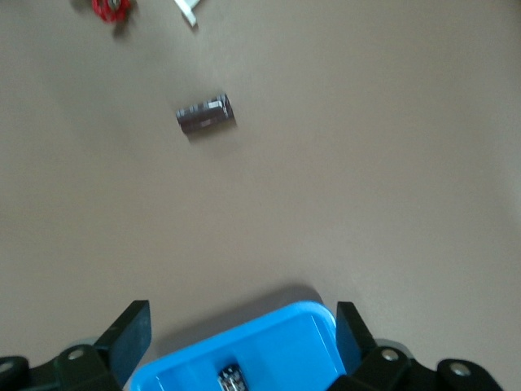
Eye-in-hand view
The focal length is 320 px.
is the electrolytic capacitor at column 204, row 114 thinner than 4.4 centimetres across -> Yes
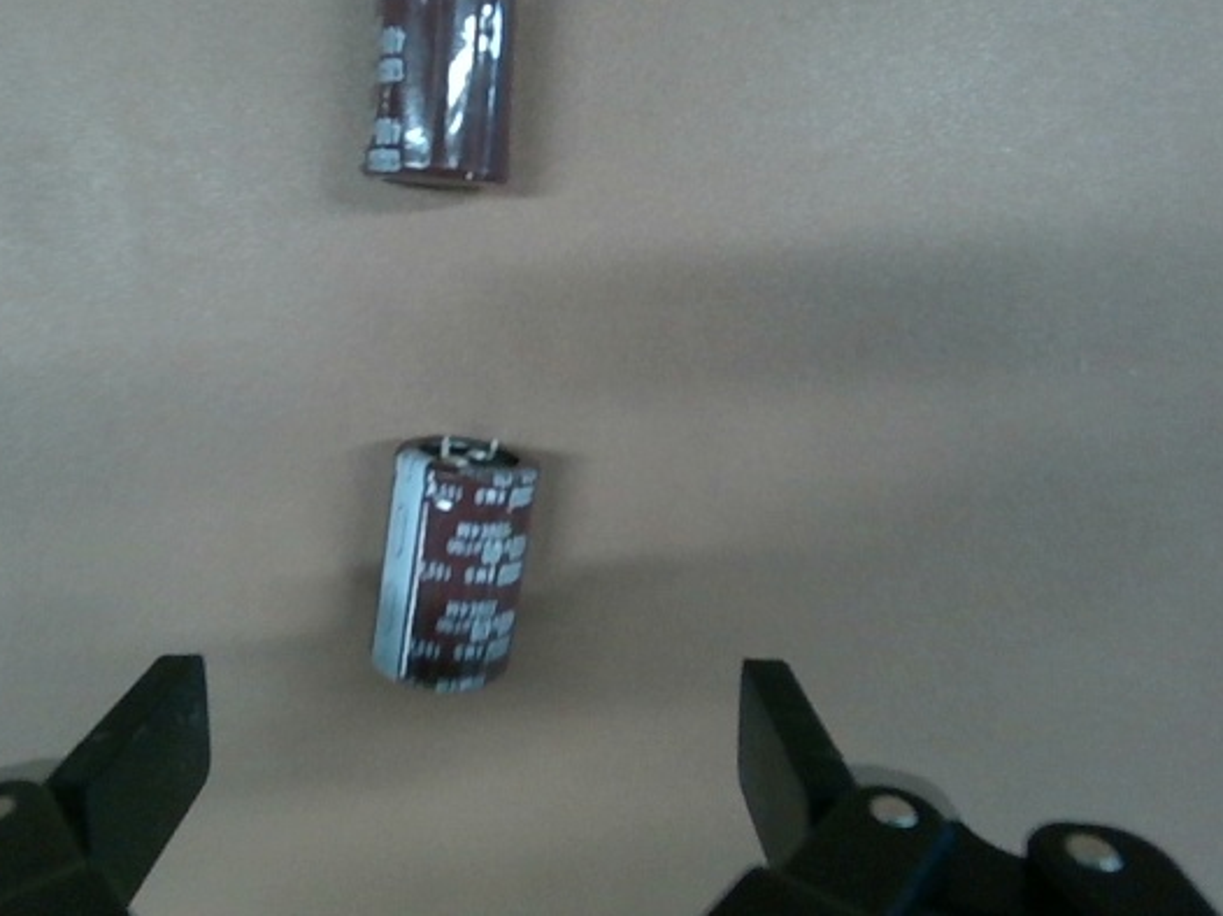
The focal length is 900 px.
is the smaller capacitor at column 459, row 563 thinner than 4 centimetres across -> Yes
